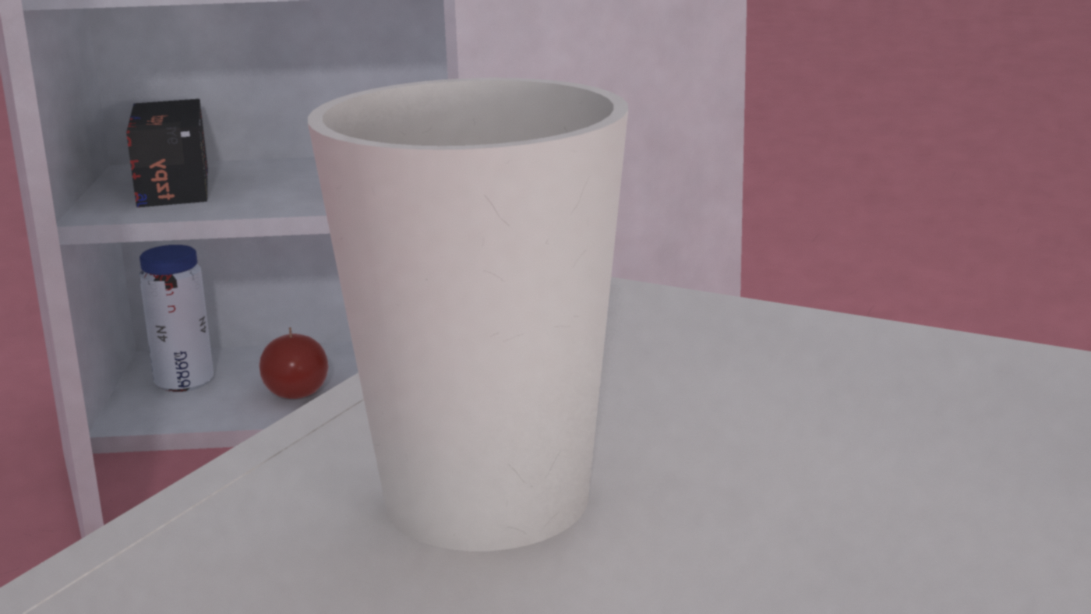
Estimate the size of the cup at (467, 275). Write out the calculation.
Real span ≈ 10.7 cm
Edge pixels: (467, 78), (467, 550)
Apparent span = 550 - 78 = 472 px
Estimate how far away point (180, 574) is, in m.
0.301
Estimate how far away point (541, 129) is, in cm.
32.3
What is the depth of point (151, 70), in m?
1.450
